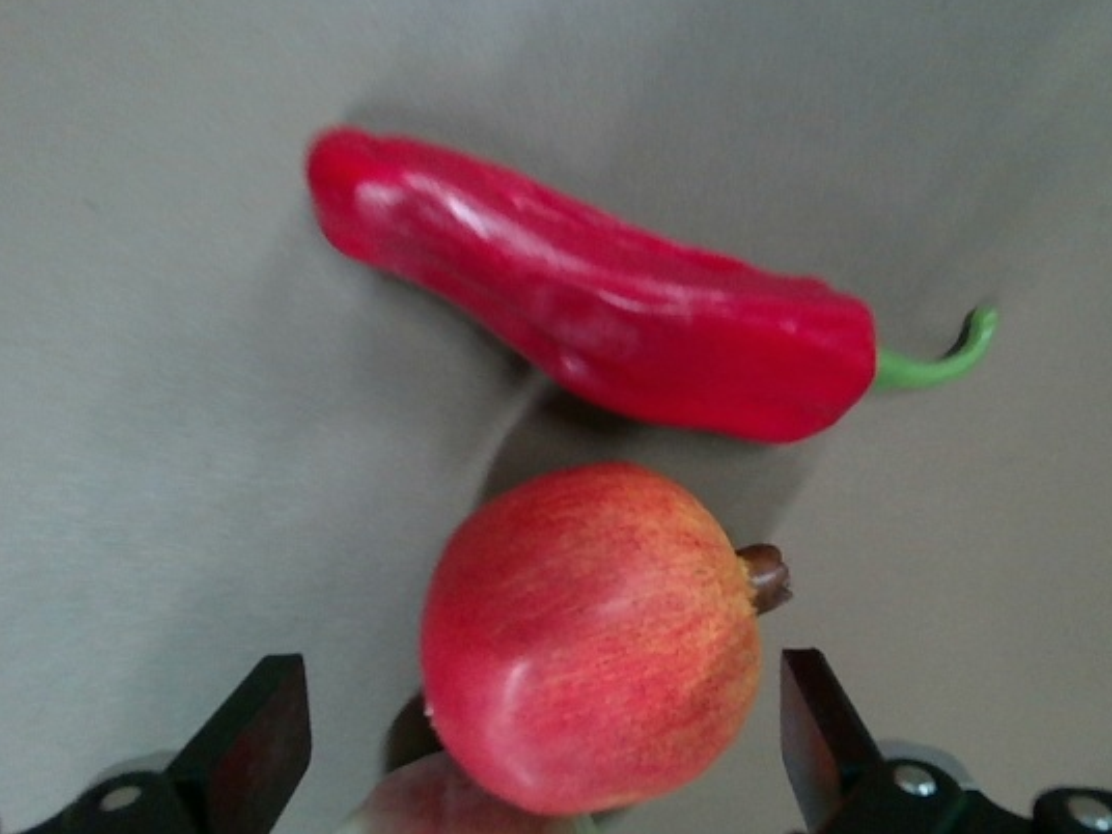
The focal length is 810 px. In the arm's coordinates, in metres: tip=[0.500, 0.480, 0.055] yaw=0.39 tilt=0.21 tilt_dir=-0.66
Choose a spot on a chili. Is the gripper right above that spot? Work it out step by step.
Chili: at (588, 303)
Going straight down, the gripper lands at: (545, 666)
Offset right in the picture ~ 0.011 m
Offset up in the picture ~ 0.071 m
Picture right, in the arm's axes = (cos(yaw), sin(yaw)) = (cos(0.39), sin(0.39)) = (0.925, 0.380)
Picture up, in the arm's axes = (-sin(yaw), cos(yaw)) = (-0.380, 0.925)
Move = offset right * picture right + offset up * picture up = 0.011 * (0.925, 0.380) + 0.071 * (-0.380, 0.925) = (-0.017, 0.070) m
Target = tip + move = (0.500, 0.480) + (-0.017, 0.070) = (0.483, 0.550) m
Distance to move = sqrt((-0.017)**2 + 0.070**2) = 0.072 m
Lined up (within 0.02 m)? 0.072 >= 0.02, so no
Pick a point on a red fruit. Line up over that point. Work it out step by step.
Red fruit: at (588, 637)
Going straight down, the gripper lands at: (545, 666)
Offset right in the picture ~ 0.008 m
Offset up in the picture ~ 0.010 m
Picture right, in the arm's axes = (cos(yaw), sin(yaw)) = (cos(0.39), sin(0.39)) = (0.925, 0.380)
Picture up, in the arm's axes = (-sin(yaw), cos(yaw)) = (-0.380, 0.925)
Move = offset right * picture right + offset up * picture up = 0.008 * (0.925, 0.380) + 0.010 * (-0.380, 0.925) = (0.004, 0.012) m
Target = tip + move = (0.500, 0.480) + (0.004, 0.012) = (0.504, 0.492) m
Distance to move = sqrt(0.004**2 + 0.012**2) = 0.013 m
Lined up before the move (within 0.02 m)? 0.013 < 0.02, so yes
